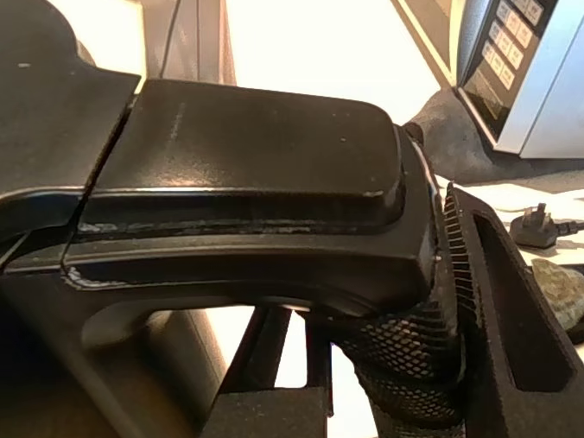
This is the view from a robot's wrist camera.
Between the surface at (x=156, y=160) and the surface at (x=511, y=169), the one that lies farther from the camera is the surface at (x=511, y=169).
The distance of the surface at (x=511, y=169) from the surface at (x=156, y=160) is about 49.0 centimetres.
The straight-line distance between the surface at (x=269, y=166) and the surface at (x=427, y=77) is 63.1 centimetres.
